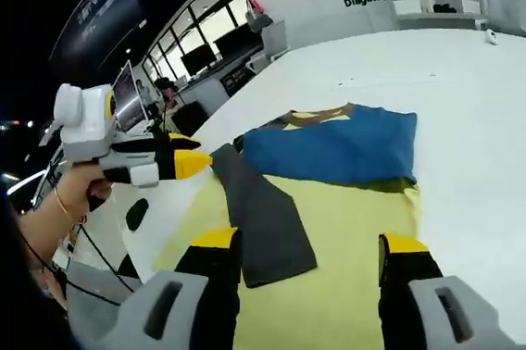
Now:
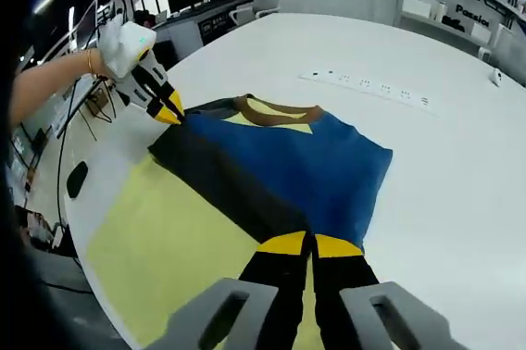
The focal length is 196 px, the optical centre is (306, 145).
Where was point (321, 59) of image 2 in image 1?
[341, 72]
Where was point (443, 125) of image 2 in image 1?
[453, 86]
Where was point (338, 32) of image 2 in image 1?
[348, 50]
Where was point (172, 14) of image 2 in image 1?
[191, 77]
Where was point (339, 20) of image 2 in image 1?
[345, 41]
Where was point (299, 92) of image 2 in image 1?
[331, 99]
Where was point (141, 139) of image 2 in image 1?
hidden
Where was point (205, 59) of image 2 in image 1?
[241, 100]
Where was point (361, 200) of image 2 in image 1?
[401, 147]
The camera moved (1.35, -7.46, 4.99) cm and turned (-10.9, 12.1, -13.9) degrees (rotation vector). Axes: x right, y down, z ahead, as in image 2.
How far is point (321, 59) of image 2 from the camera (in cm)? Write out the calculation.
In image 1: (341, 72)
Lens distortion: too large to triangulate
Depth by eye: about 43.1 cm
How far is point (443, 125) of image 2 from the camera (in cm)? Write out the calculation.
In image 1: (453, 86)
Lens distortion: too large to triangulate
Depth by eye: about 28.2 cm
